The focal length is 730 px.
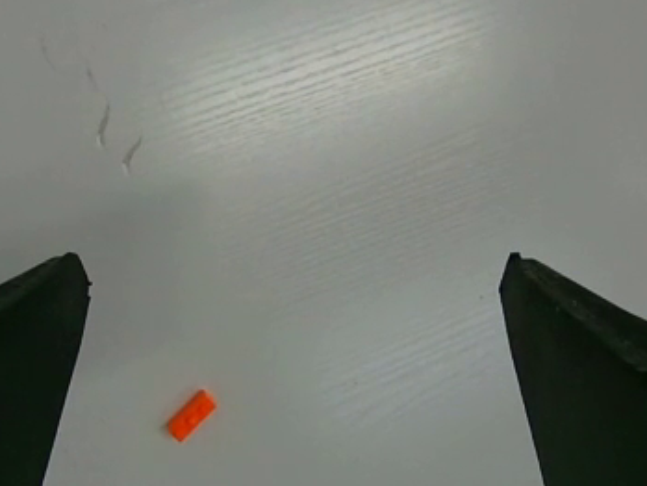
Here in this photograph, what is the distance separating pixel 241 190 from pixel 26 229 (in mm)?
97

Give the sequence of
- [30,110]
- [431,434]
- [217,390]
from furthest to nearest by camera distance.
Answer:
[431,434] → [217,390] → [30,110]

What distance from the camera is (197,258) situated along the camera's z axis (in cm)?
34.2

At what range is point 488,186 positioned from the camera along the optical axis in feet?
1.26

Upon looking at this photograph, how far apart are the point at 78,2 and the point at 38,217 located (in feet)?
0.31

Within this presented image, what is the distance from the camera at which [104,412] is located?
13.40 inches

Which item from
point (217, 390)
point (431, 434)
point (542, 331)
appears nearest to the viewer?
point (542, 331)

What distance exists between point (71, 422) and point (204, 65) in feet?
0.57

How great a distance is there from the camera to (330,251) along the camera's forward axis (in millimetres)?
362

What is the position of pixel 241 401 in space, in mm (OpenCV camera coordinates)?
(-40, 77, 361)

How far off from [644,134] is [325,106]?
0.19m

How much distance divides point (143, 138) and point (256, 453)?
0.16 meters

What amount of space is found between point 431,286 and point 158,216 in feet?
0.48

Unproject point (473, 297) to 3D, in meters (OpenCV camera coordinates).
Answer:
(0.080, 0.029, 0.392)

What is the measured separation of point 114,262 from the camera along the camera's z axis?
1.083 ft

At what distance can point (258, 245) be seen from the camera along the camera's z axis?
1.149 ft

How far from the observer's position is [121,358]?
0.34 metres

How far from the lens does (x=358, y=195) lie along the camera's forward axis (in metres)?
0.36

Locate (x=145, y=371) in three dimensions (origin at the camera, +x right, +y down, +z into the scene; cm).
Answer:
(-8.3, 5.9, 34.3)

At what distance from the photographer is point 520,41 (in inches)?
14.81

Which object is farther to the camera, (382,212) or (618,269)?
(618,269)

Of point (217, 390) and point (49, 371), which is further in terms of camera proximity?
point (217, 390)

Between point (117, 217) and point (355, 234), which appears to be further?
point (355, 234)
